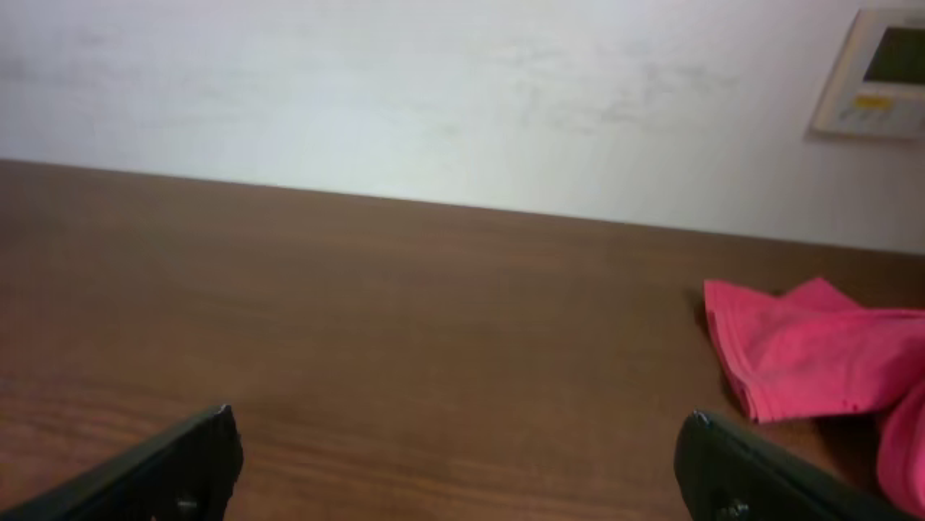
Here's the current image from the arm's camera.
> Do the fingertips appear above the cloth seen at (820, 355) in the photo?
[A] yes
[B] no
B
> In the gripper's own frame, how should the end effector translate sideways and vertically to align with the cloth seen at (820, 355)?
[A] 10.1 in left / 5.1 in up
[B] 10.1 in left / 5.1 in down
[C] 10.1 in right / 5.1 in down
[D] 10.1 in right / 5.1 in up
C
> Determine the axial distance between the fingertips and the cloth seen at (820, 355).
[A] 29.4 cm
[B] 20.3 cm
B
